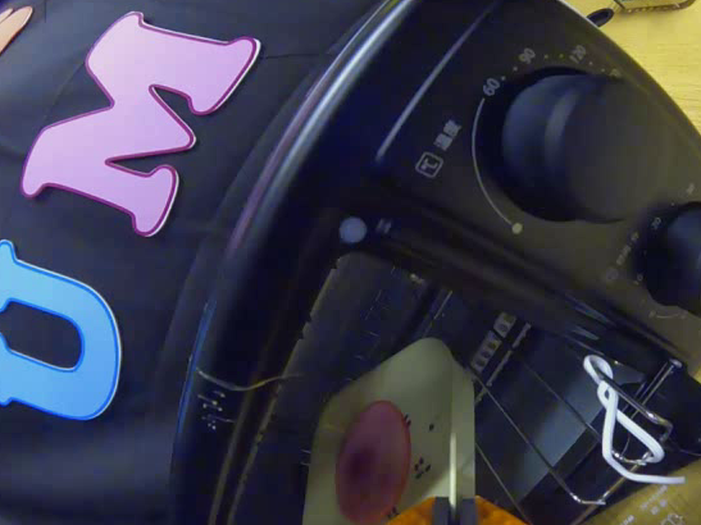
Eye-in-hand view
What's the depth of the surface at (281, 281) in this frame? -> about 8.2 cm
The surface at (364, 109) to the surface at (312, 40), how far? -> about 61.5 cm
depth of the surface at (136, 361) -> about 62.9 cm
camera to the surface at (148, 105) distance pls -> about 54.8 cm
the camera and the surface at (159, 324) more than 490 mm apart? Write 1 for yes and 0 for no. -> 1
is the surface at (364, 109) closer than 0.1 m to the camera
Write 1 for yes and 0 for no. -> 1
